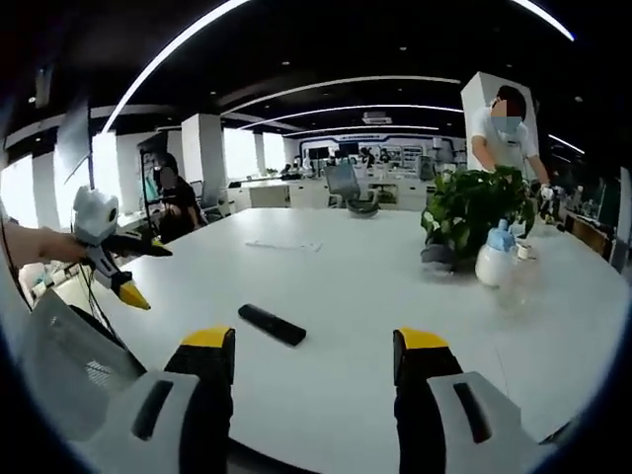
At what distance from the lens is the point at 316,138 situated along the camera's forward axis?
211.18 inches

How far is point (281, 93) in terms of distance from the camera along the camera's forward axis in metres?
3.460

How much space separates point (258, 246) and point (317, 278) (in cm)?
33.2

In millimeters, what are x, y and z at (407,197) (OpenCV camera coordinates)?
(1231, -528, 2521)

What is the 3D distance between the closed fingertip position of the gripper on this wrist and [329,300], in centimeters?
31.1

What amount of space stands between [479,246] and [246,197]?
3591 mm

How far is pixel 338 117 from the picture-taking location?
5034 millimetres

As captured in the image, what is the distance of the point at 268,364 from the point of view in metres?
0.275

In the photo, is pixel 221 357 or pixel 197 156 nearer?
pixel 221 357

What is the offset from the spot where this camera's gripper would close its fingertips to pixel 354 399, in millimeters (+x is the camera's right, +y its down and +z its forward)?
(41, 159, 82)

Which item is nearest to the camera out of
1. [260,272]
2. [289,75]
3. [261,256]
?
[260,272]

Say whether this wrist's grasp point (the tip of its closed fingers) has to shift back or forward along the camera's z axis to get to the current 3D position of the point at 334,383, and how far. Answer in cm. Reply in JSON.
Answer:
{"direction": "forward", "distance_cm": 11.1}

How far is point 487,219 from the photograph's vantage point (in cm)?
38.4

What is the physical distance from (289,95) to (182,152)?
2957 mm

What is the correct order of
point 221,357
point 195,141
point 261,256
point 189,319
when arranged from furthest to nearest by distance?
point 195,141 → point 261,256 → point 189,319 → point 221,357

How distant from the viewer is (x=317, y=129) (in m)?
5.335

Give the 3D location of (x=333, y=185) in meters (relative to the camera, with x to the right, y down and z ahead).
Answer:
(0.229, -0.616, 2.418)

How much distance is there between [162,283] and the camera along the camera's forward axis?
0.506m

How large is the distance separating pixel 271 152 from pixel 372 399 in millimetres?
5842

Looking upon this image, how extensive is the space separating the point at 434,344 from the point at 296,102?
5.192 meters

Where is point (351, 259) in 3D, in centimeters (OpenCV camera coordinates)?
(10.9, 6.5, 60.3)

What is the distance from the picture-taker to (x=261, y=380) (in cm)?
24.6

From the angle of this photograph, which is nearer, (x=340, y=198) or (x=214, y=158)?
(x=340, y=198)

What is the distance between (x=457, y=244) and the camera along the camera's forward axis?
43.2cm

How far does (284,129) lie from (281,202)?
10.797 ft

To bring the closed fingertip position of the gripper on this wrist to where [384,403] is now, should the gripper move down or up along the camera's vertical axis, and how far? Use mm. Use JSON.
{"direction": "down", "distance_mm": 161}

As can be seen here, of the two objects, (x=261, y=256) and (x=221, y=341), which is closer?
(x=221, y=341)
